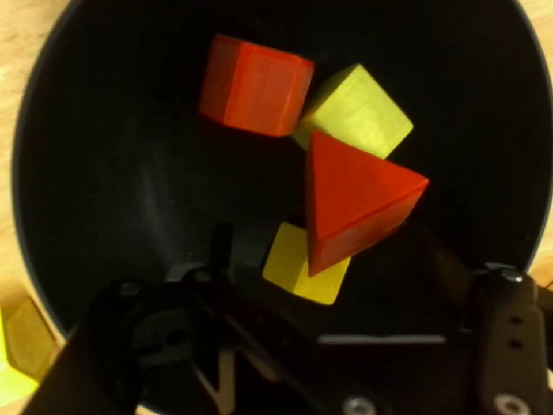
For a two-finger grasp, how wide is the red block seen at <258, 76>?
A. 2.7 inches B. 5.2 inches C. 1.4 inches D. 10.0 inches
C
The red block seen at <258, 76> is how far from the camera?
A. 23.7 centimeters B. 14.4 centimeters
B
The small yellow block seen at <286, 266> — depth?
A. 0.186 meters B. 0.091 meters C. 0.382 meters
A
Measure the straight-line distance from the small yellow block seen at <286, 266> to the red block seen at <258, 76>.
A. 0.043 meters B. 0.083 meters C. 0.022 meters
B
